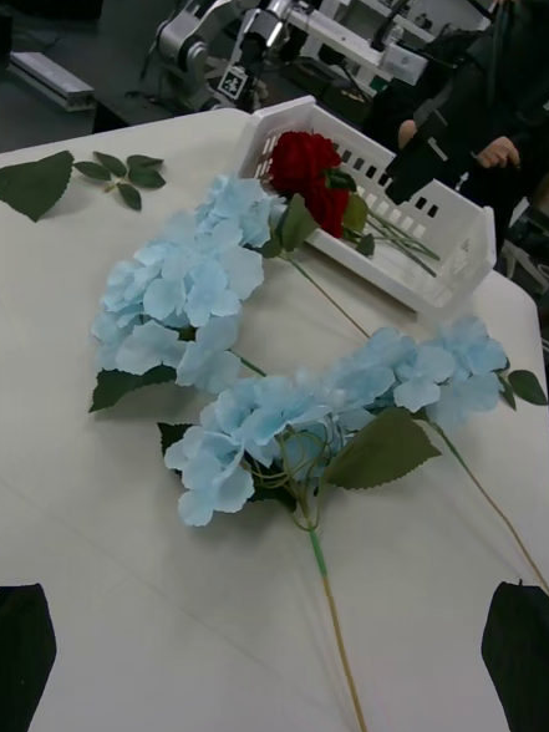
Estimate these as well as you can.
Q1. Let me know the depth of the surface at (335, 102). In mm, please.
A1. 4427 mm

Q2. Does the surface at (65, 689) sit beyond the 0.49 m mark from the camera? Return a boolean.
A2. false

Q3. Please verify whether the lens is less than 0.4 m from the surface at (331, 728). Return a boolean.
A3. true

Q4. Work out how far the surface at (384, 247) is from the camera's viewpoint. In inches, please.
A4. 30.8 in

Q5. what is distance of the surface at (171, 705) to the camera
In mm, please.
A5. 258 mm

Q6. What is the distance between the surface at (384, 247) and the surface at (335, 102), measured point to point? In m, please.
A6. 4.295 m

